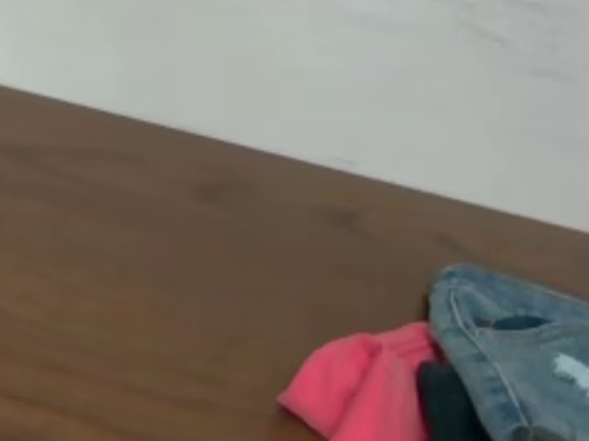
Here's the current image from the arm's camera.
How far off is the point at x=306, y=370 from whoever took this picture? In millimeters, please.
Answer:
I'd estimate 381 mm.
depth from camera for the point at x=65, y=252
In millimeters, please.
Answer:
About 434 mm from the camera.
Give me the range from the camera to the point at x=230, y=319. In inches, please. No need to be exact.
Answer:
Approximately 17 in.
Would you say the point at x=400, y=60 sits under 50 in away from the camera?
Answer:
yes
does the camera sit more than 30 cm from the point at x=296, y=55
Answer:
yes
